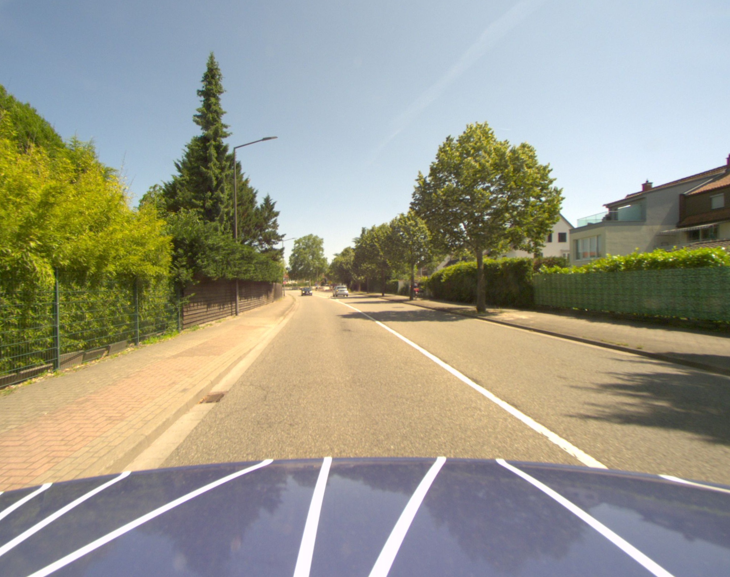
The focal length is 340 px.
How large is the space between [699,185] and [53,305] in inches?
1774

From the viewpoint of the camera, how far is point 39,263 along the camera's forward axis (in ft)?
16.8

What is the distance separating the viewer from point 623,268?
12.4m

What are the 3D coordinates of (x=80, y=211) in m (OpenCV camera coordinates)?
(-5.99, -1.62, 6.40)

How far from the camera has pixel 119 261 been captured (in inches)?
291

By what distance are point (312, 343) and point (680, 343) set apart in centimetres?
897

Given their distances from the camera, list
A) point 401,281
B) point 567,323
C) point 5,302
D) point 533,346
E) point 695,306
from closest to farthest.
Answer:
1. point 5,302
2. point 533,346
3. point 695,306
4. point 567,323
5. point 401,281

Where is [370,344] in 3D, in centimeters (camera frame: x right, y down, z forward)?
(7, 155, 931)

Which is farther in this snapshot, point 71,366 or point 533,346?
point 533,346

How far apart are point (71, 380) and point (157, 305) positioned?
3.95m

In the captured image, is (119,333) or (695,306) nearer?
(119,333)

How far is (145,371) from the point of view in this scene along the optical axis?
598 cm

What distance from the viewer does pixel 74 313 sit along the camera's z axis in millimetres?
5970

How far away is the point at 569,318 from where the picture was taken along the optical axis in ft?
47.3

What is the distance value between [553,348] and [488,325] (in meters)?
4.50

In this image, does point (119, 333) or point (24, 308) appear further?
point (119, 333)

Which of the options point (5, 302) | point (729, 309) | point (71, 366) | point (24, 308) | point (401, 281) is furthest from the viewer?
point (401, 281)

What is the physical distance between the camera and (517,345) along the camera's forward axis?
9026 mm

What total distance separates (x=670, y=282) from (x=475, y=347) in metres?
6.63

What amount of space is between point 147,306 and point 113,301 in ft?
5.67

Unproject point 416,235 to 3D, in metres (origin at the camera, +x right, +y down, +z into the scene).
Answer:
(3.88, -4.20, 27.26)

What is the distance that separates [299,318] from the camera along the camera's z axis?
55.0 feet

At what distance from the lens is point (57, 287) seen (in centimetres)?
551
